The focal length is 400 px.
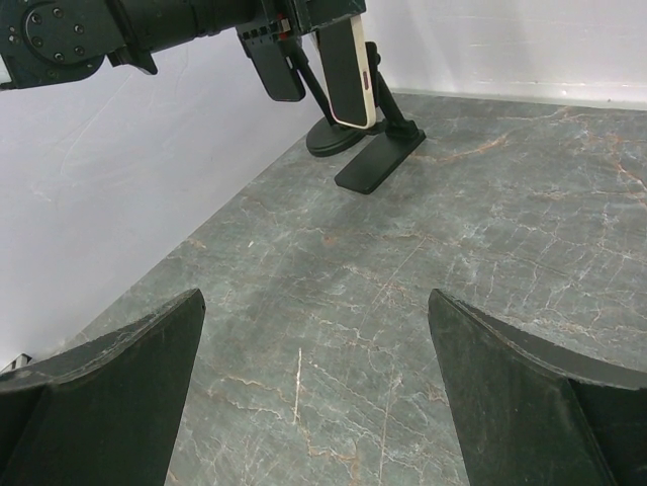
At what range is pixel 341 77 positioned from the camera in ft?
1.41

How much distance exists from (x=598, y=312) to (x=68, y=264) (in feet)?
2.25

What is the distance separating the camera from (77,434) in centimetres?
7.3

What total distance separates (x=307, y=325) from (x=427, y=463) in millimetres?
163

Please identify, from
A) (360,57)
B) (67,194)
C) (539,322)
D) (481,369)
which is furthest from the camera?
(67,194)

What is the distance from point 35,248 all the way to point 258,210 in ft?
1.12

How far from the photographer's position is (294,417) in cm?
31.6

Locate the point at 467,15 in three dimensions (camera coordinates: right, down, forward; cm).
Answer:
(17.4, -27.1, 46.6)

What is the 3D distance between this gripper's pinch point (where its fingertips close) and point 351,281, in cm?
24.0

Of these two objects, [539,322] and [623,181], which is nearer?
[539,322]

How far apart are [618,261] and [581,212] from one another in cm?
5.6

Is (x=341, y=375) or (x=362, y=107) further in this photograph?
(x=362, y=107)

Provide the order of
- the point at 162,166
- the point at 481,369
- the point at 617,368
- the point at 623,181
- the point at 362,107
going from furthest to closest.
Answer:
1. the point at 162,166
2. the point at 362,107
3. the point at 623,181
4. the point at 481,369
5. the point at 617,368

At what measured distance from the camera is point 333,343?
34.8cm

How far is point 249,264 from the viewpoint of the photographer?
0.49 meters

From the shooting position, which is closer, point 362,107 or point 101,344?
point 101,344

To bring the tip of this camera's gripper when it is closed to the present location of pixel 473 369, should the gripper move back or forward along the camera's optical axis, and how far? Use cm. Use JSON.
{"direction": "back", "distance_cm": 4.3}

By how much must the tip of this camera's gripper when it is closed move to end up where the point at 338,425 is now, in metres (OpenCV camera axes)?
(0.014, 0.115, 0.144)

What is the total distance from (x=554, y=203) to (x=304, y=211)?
0.930 ft

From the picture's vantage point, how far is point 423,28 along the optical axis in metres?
0.53

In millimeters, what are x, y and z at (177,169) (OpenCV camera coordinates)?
(-239, -123, 653)

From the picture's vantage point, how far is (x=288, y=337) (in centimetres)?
37.8

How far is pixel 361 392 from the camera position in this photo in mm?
303

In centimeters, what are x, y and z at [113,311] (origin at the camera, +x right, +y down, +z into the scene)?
(-30.8, 10.0, 58.0)

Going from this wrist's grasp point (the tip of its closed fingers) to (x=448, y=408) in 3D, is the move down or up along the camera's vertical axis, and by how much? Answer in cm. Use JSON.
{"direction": "down", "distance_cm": 9.0}

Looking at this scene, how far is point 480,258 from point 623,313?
4.17 inches

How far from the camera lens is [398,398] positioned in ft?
0.94
